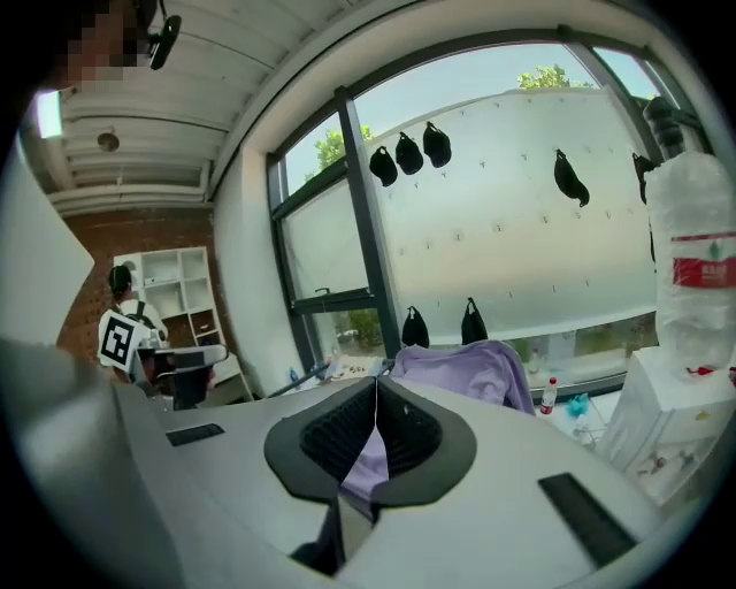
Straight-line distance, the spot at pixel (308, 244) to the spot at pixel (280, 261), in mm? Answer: 353
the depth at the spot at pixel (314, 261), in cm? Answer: 119.6
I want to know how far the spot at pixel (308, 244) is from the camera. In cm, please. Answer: 119.8
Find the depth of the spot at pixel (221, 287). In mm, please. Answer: 1646
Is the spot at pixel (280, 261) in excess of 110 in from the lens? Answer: No.
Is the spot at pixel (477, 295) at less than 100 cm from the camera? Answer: Yes.
